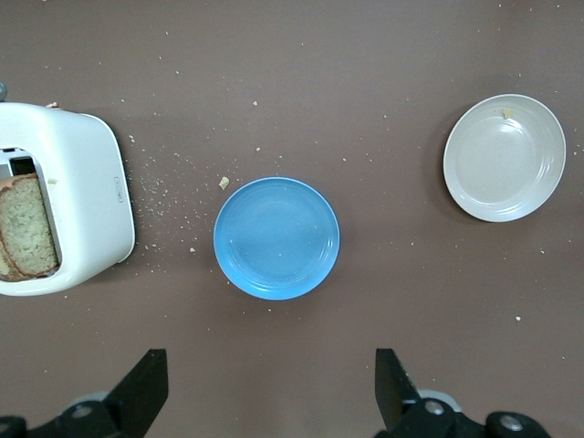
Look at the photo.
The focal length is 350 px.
- After turning this image 90 degrees to the right, is the white toaster in the bottom or top half?
- top
- If I crop the image to keep only what lies right of the gripper, will the white toaster still be in the crop?
- no
